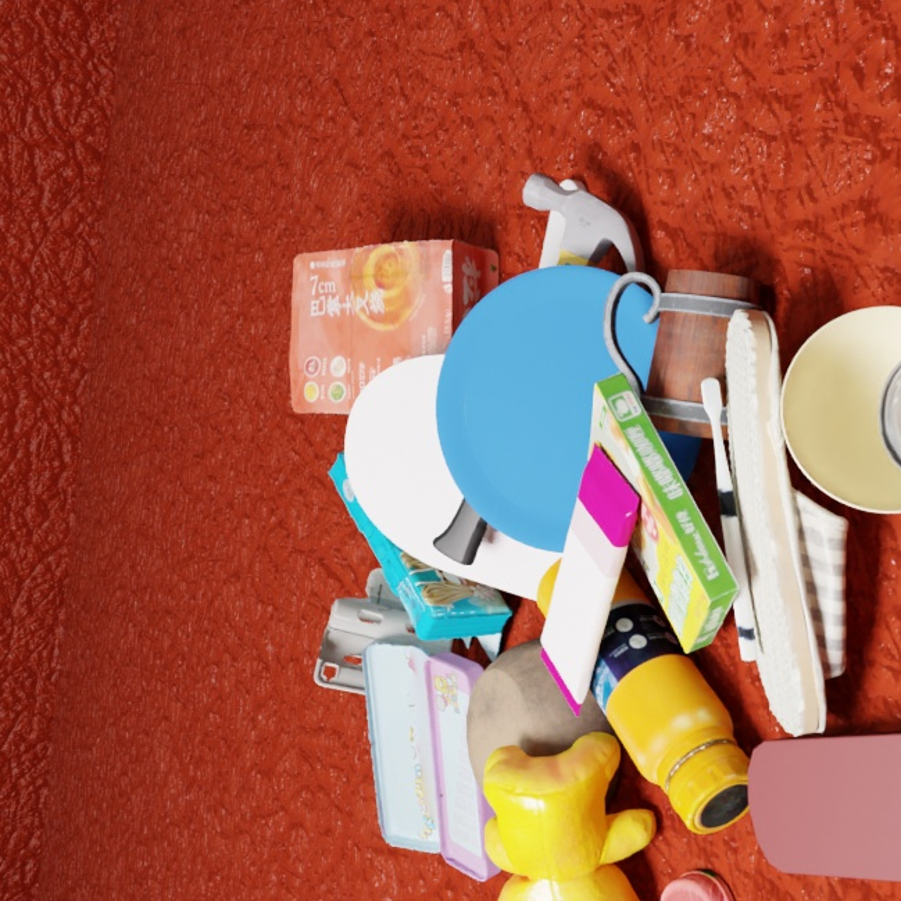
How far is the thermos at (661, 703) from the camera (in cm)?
94.7
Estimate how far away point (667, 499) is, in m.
0.87
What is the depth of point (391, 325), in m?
1.19
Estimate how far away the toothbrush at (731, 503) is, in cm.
83.9
